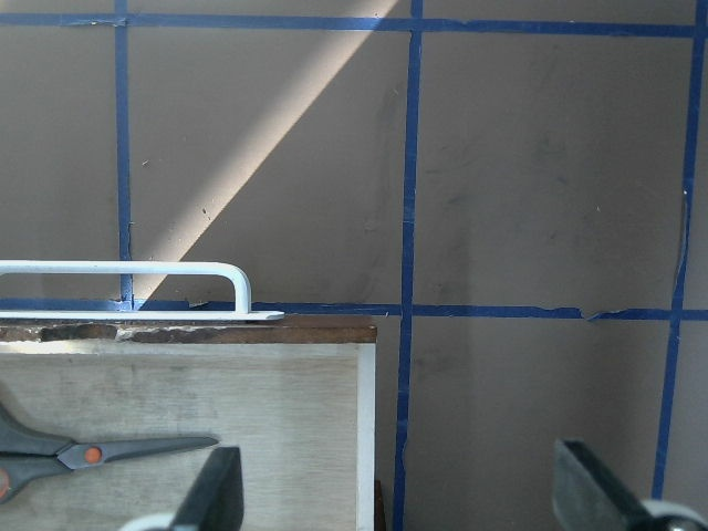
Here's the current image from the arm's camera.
How much farther forward along the gripper's axis is the handle at (241, 312) than the fingertips? No need to be exact.
Approx. 0.14 m

Q: how far are the fingertips from the scissors at (33, 454)? No need to be exact.
Approx. 0.29 m

Up or down, going by the wrist camera, to point the end effector at the handle at (241, 312)?
Up

Determine if the handle at (241, 312) is positioned left of the end effector.
Yep

